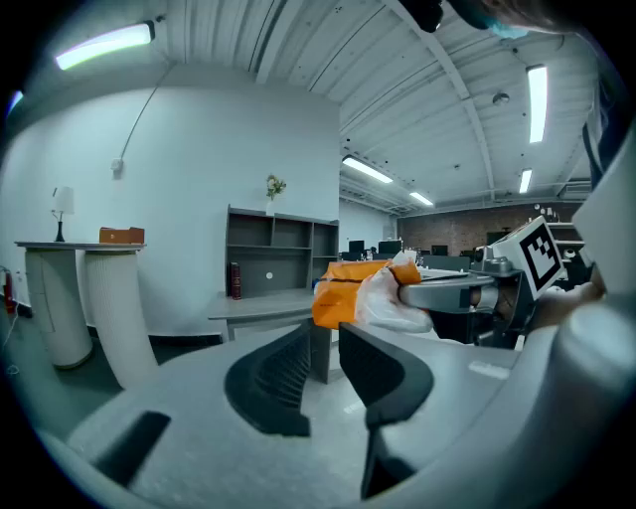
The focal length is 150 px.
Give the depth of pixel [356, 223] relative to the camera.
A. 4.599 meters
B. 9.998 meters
A.
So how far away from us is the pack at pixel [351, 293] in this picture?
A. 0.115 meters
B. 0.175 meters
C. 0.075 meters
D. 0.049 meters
B.
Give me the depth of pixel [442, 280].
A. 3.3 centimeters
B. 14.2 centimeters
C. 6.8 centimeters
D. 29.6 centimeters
B.
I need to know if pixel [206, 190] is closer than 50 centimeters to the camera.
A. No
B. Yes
A.
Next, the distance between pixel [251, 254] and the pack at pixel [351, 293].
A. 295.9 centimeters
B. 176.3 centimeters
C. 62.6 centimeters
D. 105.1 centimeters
D.
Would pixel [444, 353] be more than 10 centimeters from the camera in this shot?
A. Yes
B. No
B.
